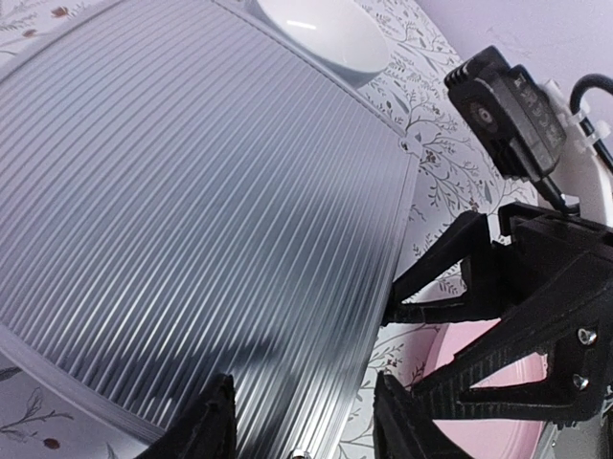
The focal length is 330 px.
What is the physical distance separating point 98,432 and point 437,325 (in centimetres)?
23.8

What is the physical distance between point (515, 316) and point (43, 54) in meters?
0.21

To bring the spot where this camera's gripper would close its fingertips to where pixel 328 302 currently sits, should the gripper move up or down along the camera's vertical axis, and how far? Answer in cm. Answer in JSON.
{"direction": "up", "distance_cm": 2.1}

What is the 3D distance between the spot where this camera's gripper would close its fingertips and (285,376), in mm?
14

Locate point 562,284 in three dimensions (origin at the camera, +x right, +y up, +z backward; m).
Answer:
(0.085, -0.019, -0.083)

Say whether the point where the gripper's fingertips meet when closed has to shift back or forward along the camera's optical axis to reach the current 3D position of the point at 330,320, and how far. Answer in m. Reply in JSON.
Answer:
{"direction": "forward", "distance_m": 0.029}

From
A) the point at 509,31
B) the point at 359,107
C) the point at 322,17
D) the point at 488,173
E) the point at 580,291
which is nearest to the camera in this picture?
the point at 580,291

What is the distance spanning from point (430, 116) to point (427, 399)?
33.2 cm

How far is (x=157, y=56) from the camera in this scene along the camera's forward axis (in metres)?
0.13

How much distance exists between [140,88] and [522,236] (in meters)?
0.18

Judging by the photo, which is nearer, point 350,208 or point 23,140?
point 23,140

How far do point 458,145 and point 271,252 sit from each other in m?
0.33

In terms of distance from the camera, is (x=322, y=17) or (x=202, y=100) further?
(x=322, y=17)

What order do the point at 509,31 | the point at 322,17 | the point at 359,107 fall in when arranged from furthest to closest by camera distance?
the point at 509,31 → the point at 322,17 → the point at 359,107

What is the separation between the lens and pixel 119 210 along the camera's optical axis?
9.8cm

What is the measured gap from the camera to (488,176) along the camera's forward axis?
1.214 feet

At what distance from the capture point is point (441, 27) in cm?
56.3

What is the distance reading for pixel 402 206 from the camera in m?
0.17

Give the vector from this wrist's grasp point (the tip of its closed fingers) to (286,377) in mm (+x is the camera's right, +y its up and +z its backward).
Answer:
(-6, -2, -13)

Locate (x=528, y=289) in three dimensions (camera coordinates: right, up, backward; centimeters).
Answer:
(11.9, -3.4, -14.3)

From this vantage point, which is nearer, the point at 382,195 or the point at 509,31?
the point at 382,195

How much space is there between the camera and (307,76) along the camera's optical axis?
0.17 m

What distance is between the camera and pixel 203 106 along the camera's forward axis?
0.13 metres

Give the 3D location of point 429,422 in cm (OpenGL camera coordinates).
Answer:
(3.0, -4.7, -6.4)

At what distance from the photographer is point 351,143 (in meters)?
0.16

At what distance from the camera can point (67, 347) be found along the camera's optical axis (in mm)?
76

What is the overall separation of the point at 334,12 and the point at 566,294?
0.26m
